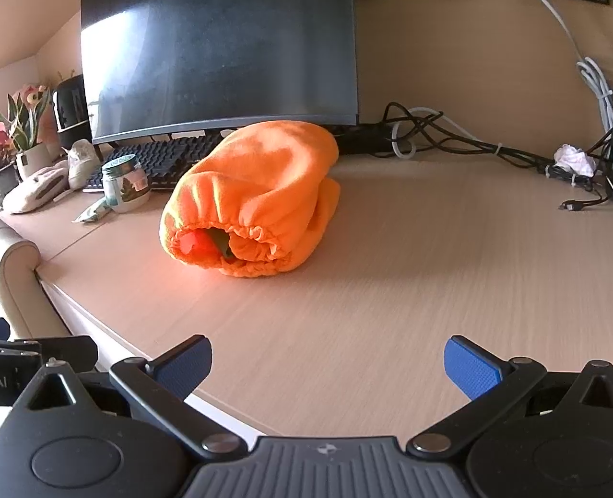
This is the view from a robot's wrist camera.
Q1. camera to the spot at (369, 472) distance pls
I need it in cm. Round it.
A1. 5

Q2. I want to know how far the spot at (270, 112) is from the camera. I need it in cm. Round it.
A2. 49

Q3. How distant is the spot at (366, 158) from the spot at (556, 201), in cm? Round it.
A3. 31

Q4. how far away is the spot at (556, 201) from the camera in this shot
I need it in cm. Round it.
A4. 37

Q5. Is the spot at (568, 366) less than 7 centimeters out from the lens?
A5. Nope.

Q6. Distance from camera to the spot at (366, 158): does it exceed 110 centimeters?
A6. Nope.

